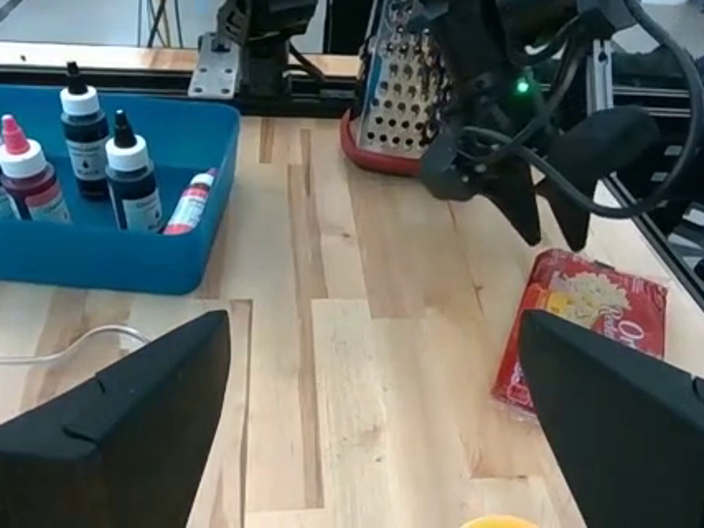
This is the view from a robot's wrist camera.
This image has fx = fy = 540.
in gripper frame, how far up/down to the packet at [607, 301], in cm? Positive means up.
-12.7

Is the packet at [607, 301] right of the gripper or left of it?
right

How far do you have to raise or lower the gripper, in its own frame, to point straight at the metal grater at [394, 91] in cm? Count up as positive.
1.2

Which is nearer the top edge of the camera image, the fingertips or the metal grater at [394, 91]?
the metal grater at [394, 91]

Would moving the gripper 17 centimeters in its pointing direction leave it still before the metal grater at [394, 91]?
yes

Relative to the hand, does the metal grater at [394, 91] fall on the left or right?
right

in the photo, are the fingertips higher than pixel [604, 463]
yes

